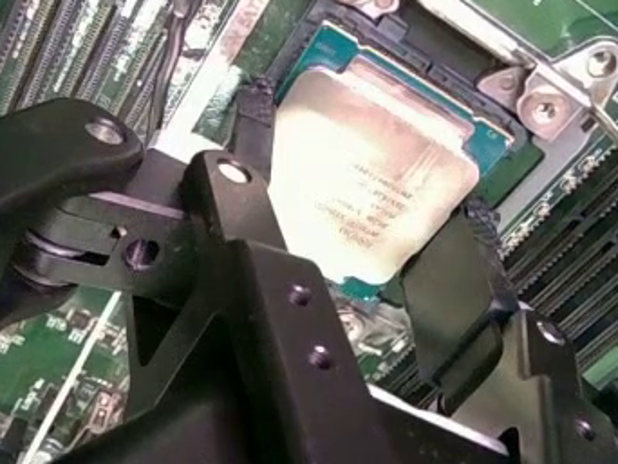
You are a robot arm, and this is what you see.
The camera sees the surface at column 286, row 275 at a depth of 8.7 centimeters.
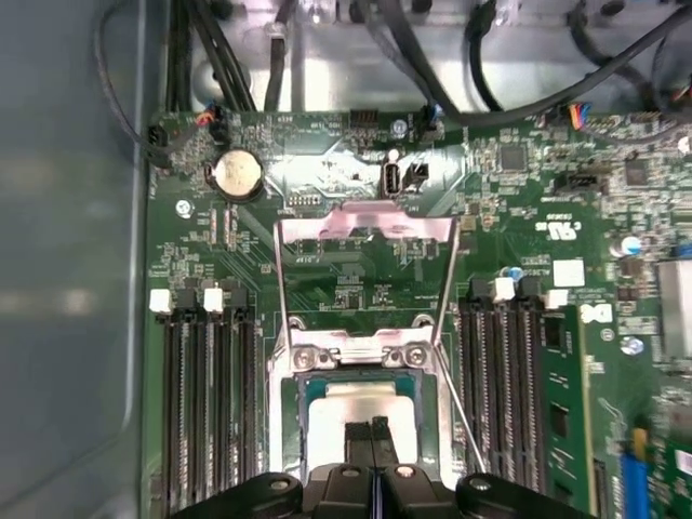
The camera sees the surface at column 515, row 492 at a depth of 9.8 centimeters.
